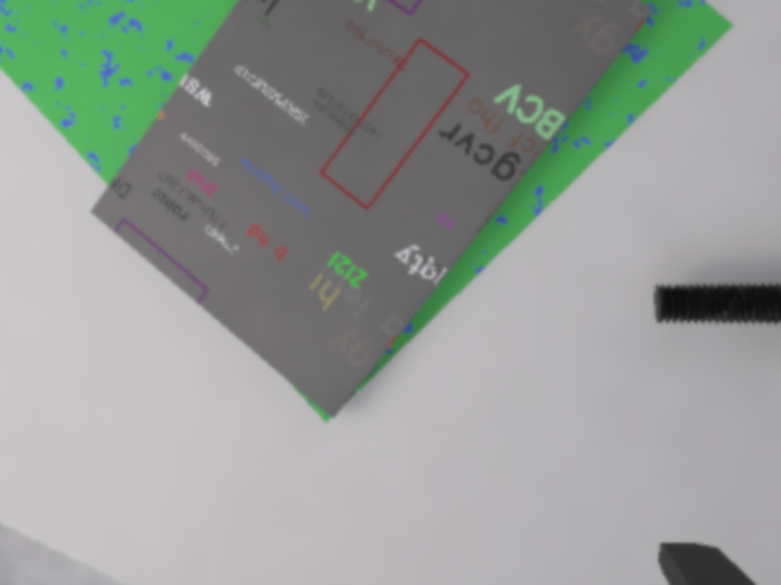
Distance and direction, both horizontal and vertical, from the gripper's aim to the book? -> The end effector points straight at the book after shifting 2.0 cm to the right and 2.6 cm up.
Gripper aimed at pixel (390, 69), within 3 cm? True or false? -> false
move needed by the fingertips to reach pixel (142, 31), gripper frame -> The end effector reaches pixel (142, 31) with its fingertips after moving 8.3 cm to the left, 5.7 cm up and 30.5 cm forward.
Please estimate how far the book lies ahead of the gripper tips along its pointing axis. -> For the fingertips to be even with the book, the arm must advance 25.9 cm.
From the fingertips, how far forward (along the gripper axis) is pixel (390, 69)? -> The forward distance from the fingertips along the tool axis to pixel (390, 69) is 26.1 cm.
